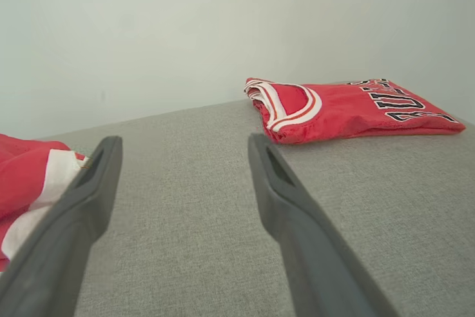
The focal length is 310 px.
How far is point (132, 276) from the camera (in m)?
0.227
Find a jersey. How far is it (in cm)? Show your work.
Pixel: (350, 108)
Opposite edges: (258, 111), (444, 112)
Span in pixels = √((444 − 258)² + (112 − 111)²) = 186 px
Actual span ≈ 21.0 cm
Depth = focal length × actual span ÷ span in pixels = 310 × 21.0 ÷ 186 = 35.0 cm
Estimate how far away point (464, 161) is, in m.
0.288
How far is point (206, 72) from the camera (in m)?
0.651
